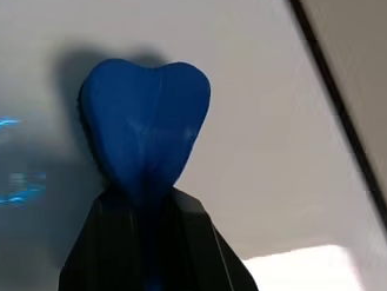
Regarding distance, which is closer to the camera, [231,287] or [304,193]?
[231,287]

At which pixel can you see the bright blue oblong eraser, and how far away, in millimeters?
(146, 115), 133 millimeters

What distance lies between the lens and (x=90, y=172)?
15.5 centimetres

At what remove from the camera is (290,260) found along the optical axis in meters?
0.19

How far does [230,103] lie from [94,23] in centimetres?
5.7

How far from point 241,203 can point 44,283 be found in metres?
0.08

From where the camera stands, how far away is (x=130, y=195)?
0.410 ft

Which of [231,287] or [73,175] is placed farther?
[73,175]

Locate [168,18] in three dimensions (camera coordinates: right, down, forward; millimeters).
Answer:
(-9, -45, 168)

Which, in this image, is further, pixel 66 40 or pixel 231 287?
pixel 66 40

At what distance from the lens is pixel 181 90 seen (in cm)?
13.5

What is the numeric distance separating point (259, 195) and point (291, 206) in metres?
0.02

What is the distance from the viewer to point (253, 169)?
18.2cm

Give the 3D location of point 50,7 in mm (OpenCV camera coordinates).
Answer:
(-47, -46, 151)

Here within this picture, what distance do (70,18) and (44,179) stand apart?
5.5 centimetres

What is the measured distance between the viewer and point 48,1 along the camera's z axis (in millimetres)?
151

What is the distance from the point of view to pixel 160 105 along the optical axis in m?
0.13

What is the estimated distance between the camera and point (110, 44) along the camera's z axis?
0.16 meters
